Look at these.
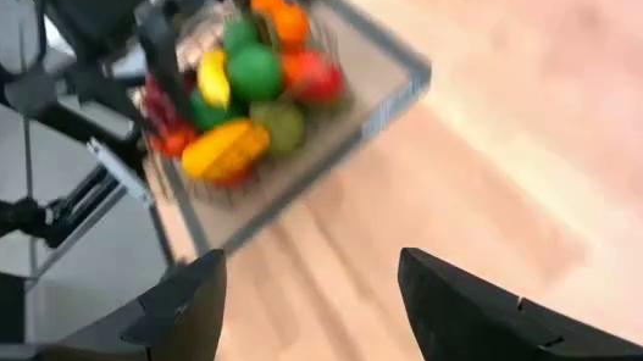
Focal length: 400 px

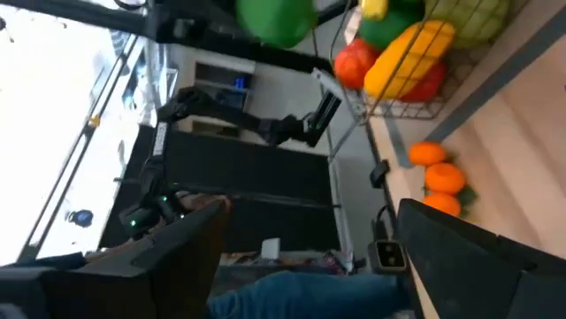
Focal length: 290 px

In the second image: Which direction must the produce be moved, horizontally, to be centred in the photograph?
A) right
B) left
B
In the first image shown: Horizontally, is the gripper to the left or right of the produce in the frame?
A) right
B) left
A
